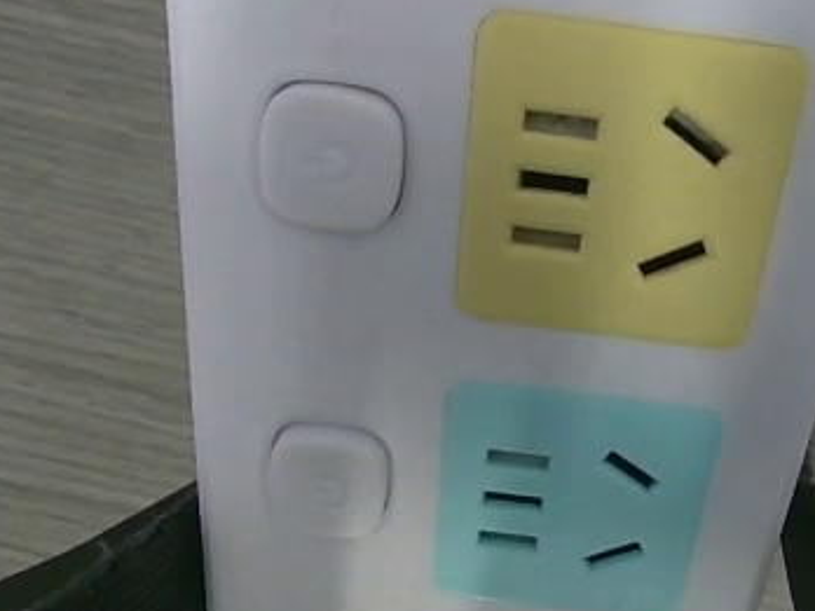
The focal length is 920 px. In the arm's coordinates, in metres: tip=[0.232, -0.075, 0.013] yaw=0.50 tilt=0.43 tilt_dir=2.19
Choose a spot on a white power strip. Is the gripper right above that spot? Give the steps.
White power strip: pixel (516, 307)
Going straight down, the gripper lands at: (515, 501)
Gap right in the image ≈ 0.003 m
Gap up in the image ≈ 0.044 m
Image right, in the arm's axes = (cos(yaw), sin(yaw)) = (cos(0.50), sin(0.50)) = (0.878, 0.479)
Image up, in the arm's axes = (-sin(yaw), cos(yaw)) = (-0.479, 0.878)
Move = gap right · image right + gap up · image up = 0.003 · (0.878, 0.479) + 0.044 · (-0.479, 0.878) = (-0.018, 0.040) m
New position = tip + move = (0.232, -0.075) + (-0.018, 0.040) = (0.214, -0.035) m
Length of the move = √((-0.018)² + 0.040²) = 0.044 m
Lined up (within 0.02 m)? 0.044 ≥ 0.02, so no
